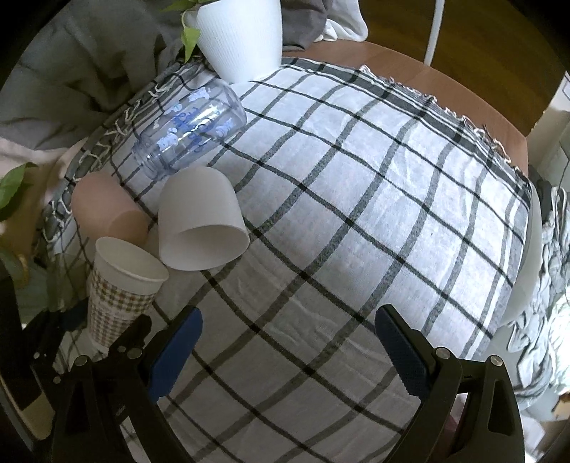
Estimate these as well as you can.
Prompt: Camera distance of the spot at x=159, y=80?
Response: 0.270 meters

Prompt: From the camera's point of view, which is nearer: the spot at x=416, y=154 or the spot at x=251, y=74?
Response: the spot at x=416, y=154

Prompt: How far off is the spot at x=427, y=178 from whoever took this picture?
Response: 0.178 meters

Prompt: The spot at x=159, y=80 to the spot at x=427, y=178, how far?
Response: 0.459 meters

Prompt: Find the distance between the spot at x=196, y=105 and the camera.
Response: 0.166 meters

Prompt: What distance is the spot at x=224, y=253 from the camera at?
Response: 0.169 meters

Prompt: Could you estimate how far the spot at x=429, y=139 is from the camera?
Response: 0.192 meters

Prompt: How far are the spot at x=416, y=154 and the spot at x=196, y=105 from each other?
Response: 0.227 meters

